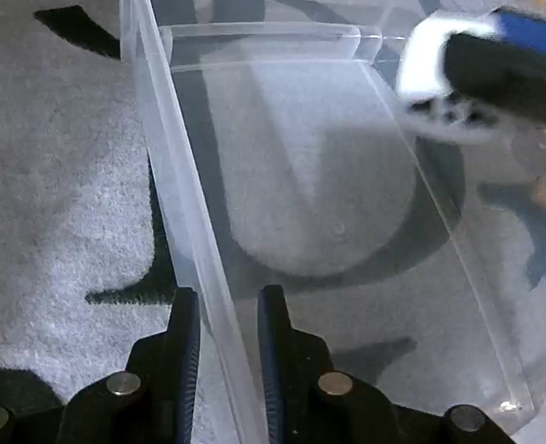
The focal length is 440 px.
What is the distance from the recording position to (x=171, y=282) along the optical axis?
6.46 inches

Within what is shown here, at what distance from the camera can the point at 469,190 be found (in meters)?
0.221

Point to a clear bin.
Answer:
(188, 131)

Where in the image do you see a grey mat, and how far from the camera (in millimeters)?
[5,173], 163 millimeters

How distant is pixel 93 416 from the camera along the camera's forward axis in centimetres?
6.6

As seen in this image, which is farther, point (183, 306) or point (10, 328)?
point (10, 328)

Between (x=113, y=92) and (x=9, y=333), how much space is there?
0.125 meters

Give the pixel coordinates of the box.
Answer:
(425, 60)

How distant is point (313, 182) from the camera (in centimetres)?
20.4

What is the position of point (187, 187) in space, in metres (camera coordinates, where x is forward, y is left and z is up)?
(0.108, 0.022, 0.009)

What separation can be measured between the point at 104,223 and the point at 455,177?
18.0 centimetres

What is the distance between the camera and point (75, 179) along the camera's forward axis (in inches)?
6.77

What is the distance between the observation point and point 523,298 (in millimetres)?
200

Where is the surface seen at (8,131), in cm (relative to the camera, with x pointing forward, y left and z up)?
(17.2, 12.2, 4.1)

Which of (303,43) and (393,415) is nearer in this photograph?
(393,415)

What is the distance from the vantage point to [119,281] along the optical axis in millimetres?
158

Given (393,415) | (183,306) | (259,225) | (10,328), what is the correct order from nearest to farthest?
(393,415) → (183,306) → (10,328) → (259,225)

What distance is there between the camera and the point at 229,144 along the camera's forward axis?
20.1 centimetres

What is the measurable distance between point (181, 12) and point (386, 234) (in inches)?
5.74

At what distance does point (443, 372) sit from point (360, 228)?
78 mm
